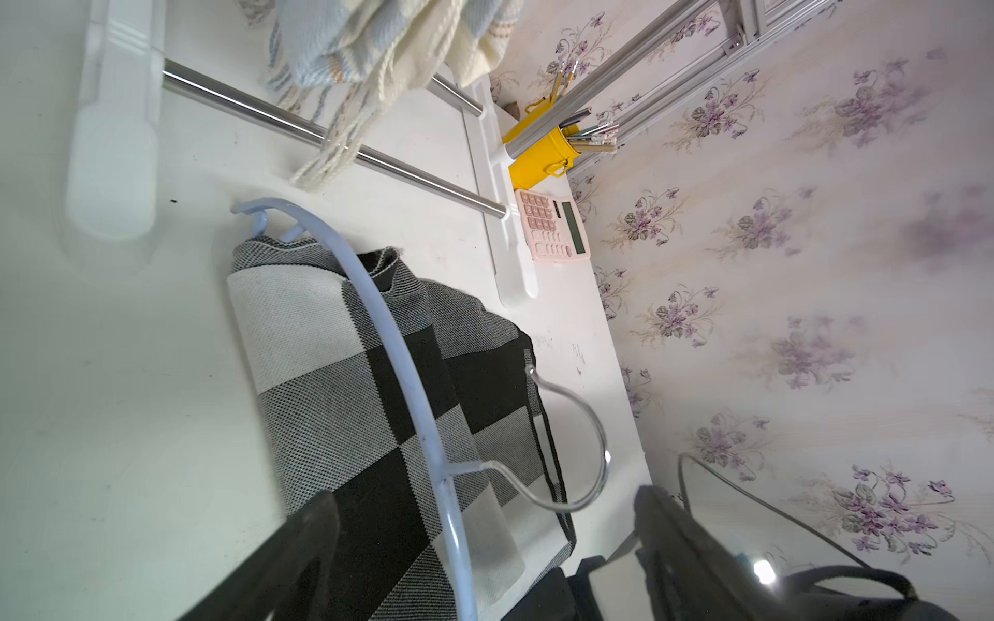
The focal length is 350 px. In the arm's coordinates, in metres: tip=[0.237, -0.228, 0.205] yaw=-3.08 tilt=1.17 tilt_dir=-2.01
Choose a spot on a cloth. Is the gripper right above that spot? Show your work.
Cloth: at (347, 447)
Spot straight below the gripper: (251, 497)
Offset right in the image ≈ 0.045 m
Offset up in the image ≈ 0.029 m
Image right, in the arm's axes = (cos(yaw), sin(yaw)) = (cos(-3.08), sin(-3.08)) = (-0.998, -0.062)
Image up, in the arm's axes = (-sin(yaw), cos(yaw)) = (0.062, -0.998)
Move = offset right · image right + offset up · image up = 0.045 · (-0.998, -0.062) + 0.029 · (0.062, -0.998) = (-0.043, -0.032) m
Target = tip + move = (0.237, -0.228) + (-0.043, -0.032) = (0.194, -0.260) m
Distance to move = √((-0.043)² + (-0.032)²) = 0.054 m
Lined up (within 0.02 m)? 0.054 ≥ 0.02, so no
